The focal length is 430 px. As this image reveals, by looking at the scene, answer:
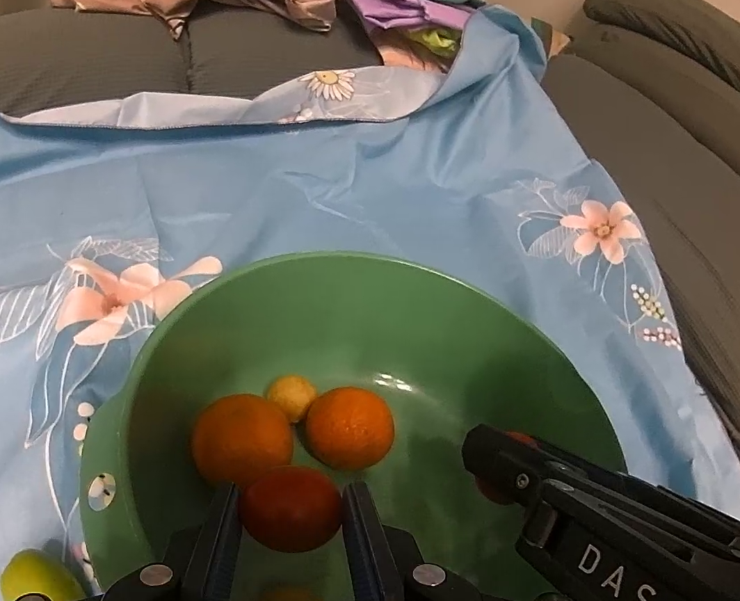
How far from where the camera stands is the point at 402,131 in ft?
1.708

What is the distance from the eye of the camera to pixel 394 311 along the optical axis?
0.230 metres

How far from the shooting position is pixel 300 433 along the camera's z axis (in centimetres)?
20.0

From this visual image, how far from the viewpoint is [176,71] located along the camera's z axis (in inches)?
17.32

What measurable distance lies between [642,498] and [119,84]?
22.39 inches

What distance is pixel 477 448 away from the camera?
0.142 meters

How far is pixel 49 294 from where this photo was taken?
0.641 ft

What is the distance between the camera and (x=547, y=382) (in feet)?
0.677

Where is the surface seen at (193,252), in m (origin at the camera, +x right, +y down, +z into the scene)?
(-0.125, -0.038, 0.292)

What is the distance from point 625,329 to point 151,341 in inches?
18.20

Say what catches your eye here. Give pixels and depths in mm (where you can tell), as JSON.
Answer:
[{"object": "small yellow fruit", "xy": [291, 394], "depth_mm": 202}, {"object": "green bowl", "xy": [437, 325], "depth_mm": 232}, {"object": "red tomato", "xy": [291, 519], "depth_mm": 97}, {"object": "grey sofa", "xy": [715, 186]}, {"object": "green fruit", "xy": [37, 575], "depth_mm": 92}, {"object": "blue flowered cloth", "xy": [228, 186], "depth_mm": 385}]

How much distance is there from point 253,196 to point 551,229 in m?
0.387

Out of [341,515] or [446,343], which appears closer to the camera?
[341,515]

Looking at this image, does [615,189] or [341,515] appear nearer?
[341,515]

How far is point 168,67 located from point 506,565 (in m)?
0.576

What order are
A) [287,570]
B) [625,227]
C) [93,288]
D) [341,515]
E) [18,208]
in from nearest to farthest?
[341,515]
[287,570]
[93,288]
[18,208]
[625,227]

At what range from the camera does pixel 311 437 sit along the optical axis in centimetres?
18.6

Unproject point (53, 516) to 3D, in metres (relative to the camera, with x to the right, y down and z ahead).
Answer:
(-0.139, 0.091, 0.134)
